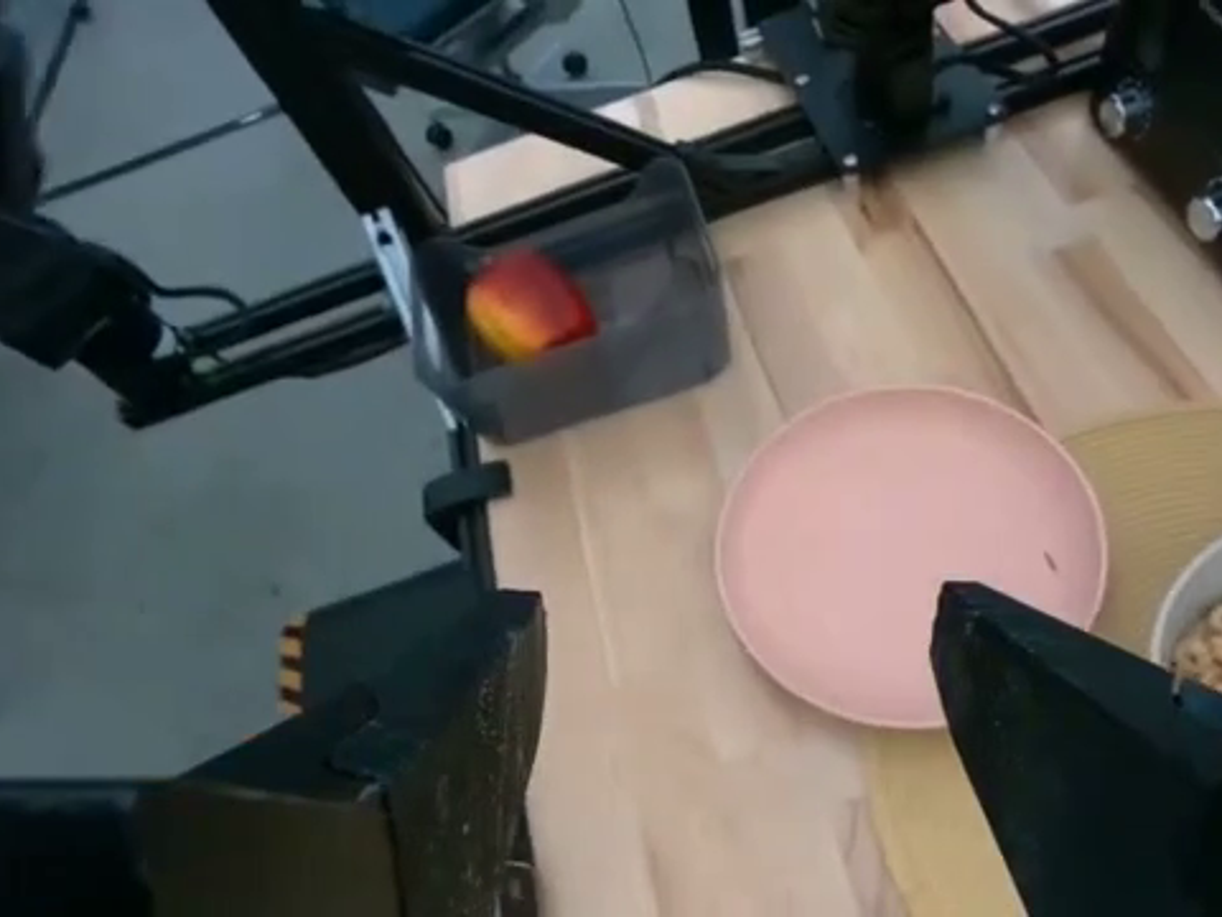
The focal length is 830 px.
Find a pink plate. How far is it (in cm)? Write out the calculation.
Pixel: (912, 487)
Edge pixels: (748, 651), (1057, 445)
Span in pixels = √((1057 - 748)² + (651 - 445)²) = 371 px
Physical span ≈ 19.7 cm
Distance from the camera = focal length × physical span / span in pixels = 830 × 19.7 / 371 = 44.1 cm
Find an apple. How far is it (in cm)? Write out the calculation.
Pixel: (528, 301)
Edge pixels: (473, 323), (574, 283)
Span in pixels = √((574 - 473)² + (323 - 283)²) = 109 px
Physical span ≈ 7.1 cm
Distance from the camera = focal length × physical span / span in pixels = 830 × 7.1 / 109 = 54.1 cm
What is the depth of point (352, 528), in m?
1.690
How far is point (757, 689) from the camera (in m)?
0.435
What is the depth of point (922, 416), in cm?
48.1
